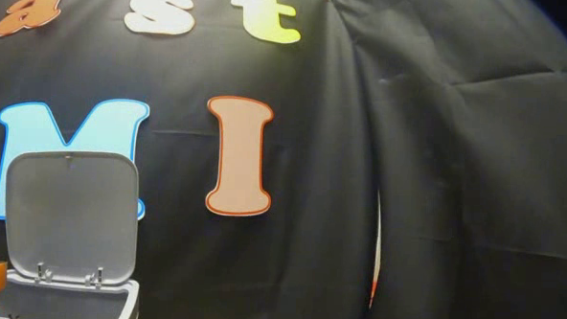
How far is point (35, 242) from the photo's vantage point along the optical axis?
0.285 m

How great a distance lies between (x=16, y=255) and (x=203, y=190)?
0.393 meters

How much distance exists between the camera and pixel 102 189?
326 mm

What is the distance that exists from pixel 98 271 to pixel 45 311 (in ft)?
0.345

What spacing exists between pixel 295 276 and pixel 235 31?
728 millimetres

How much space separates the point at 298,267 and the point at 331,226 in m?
0.136

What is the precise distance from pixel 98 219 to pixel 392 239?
0.605 metres

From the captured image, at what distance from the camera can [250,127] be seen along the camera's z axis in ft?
2.259

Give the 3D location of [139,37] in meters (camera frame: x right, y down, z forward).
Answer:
(-0.315, -0.369, 0.658)

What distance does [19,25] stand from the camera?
1.802 feet

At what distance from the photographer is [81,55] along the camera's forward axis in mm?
586

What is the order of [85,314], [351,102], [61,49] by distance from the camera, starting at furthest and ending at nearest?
[351,102] > [61,49] > [85,314]

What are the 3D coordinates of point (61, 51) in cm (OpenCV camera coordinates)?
(-48.7, -34.8, 56.9)

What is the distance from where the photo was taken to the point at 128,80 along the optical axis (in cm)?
60.7

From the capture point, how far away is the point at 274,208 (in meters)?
0.687

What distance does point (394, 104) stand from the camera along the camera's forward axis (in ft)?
2.449

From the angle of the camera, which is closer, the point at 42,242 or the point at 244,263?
the point at 42,242

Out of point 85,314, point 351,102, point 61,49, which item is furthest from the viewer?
point 351,102

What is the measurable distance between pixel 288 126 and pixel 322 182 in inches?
6.55

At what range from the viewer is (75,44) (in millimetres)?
588

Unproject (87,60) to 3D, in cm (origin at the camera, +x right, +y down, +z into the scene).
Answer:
(-41.8, -29.8, 58.6)

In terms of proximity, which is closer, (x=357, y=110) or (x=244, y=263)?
(x=244, y=263)
